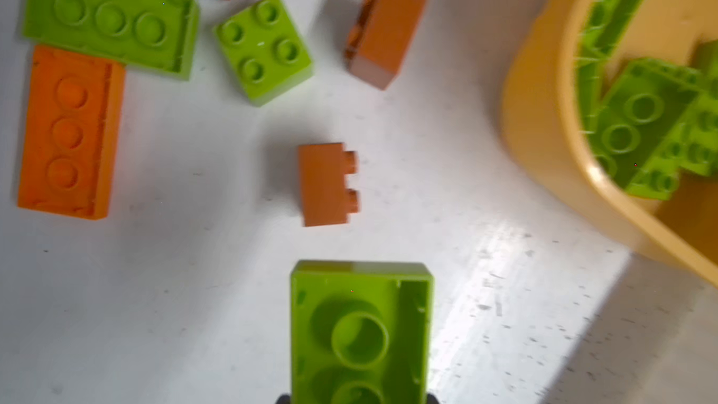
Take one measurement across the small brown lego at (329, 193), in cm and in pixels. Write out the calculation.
Actual size ≈ 3.1 cm
Opposite edges: (326, 144), (331, 223)
Size in the image = √((331 − 326)² + (223 − 144)²) = 79 px
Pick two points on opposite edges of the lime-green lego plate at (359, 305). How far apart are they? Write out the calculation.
Actual size ≈ 3.0 cm
Opposite edges: (292, 396), (425, 396)
Size in the image = 425 − 292 = 133 px
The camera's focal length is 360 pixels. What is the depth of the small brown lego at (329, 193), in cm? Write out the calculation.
Depth = focal length × actual size ÷ size in the image = 360 × 3.1 ÷ 79 = 14.1 cm
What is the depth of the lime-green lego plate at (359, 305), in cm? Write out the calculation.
Depth = focal length × actual size ÷ size in the image = 360 × 3.0 ÷ 133 = 8.1 cm
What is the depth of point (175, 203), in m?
0.171
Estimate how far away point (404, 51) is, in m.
0.147
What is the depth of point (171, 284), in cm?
17.3
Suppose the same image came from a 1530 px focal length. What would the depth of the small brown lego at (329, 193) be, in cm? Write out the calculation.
Depth = focal length × actual size ÷ size in the image = 1530 × 3.1 ÷ 79 = 60.0 cm
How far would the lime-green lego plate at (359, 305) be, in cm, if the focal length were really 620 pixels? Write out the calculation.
Depth = focal length × actual size ÷ size in the image = 620 × 3.0 ÷ 133 = 14.0 cm
